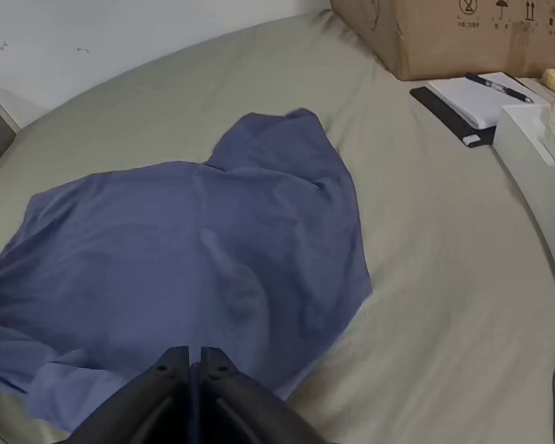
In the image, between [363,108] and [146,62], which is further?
[146,62]

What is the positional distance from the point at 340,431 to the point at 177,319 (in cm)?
18.3

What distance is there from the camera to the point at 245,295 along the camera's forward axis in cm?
27.7

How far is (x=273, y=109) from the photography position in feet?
1.650

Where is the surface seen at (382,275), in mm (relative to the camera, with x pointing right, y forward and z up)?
(105, 288, -51)

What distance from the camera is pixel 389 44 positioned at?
0.494 metres

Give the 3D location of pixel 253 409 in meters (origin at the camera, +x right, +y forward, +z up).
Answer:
(-0.003, 0.069, -0.048)

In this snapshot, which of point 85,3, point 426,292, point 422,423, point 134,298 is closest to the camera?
point 422,423

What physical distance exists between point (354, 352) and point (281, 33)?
841 mm

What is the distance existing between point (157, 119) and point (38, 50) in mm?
861

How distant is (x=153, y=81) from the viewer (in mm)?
775

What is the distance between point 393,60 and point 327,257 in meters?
0.428

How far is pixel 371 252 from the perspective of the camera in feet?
1.002

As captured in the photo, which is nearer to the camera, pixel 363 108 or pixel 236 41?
pixel 363 108

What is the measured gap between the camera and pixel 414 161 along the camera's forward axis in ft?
1.214

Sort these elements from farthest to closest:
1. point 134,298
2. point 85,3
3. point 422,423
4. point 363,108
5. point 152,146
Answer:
point 85,3, point 152,146, point 363,108, point 134,298, point 422,423

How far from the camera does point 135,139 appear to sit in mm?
561

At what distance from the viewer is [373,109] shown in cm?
45.2

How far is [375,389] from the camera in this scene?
22.3cm

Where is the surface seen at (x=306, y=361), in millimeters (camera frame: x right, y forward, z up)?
(30, 241, -117)

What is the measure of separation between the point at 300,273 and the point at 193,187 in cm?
19.1

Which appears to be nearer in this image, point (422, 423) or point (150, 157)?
point (422, 423)

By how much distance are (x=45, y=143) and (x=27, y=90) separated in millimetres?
525
